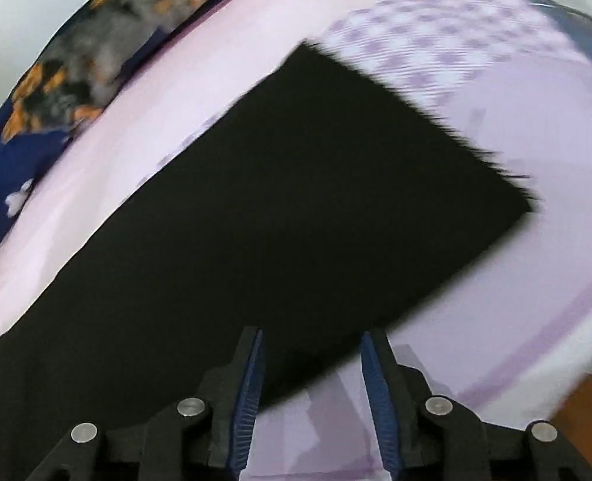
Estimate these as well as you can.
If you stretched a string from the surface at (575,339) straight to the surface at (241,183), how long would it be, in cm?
19.2 cm
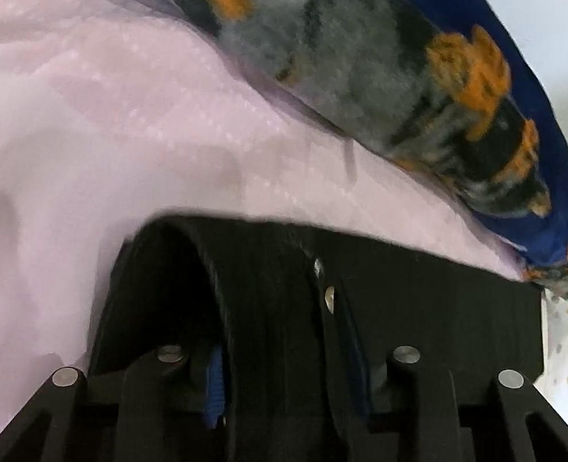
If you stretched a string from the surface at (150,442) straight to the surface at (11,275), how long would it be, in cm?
6.1 cm
